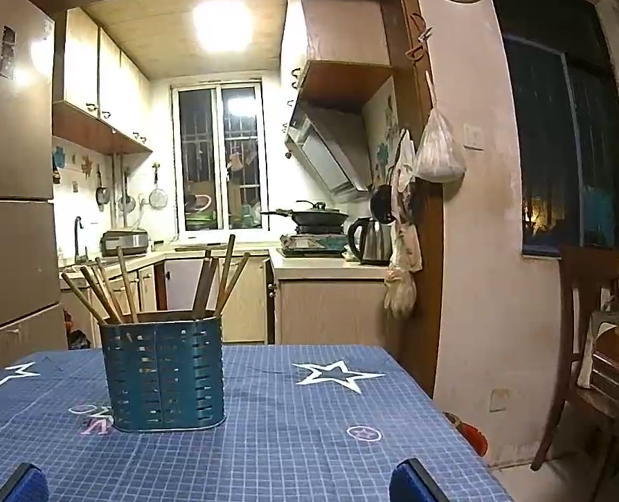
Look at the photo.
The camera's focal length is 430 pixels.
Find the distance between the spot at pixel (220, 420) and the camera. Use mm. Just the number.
496
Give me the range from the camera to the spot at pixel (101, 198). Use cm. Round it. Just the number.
310
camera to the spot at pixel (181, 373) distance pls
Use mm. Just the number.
467
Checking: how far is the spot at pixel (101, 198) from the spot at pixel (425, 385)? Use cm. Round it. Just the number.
276
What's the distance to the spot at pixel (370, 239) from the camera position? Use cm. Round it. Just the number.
186
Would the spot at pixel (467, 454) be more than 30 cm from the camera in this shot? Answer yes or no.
Yes
